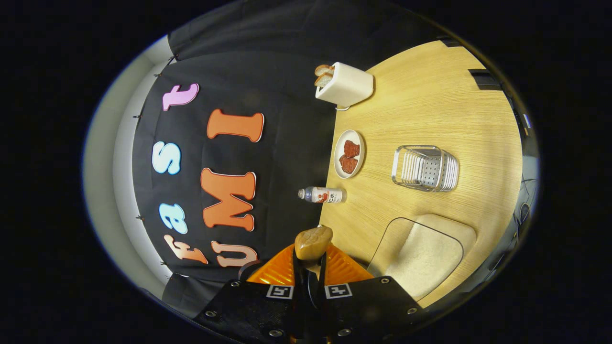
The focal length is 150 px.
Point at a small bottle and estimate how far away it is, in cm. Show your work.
Pixel: (321, 195)
Edge pixels: (298, 193), (345, 196)
Apparent size = √((345 - 298)² + (196 - 193)²) = 47 px
Real size ≈ 18.6 cm
Distance = focal length · real size / apparent size = 150 · 18.6 / 47 = 59.4 cm
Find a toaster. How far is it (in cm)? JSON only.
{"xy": [344, 86], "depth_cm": 39.1}
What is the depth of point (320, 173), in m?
0.82
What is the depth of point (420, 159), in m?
0.26
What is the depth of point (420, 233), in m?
0.23
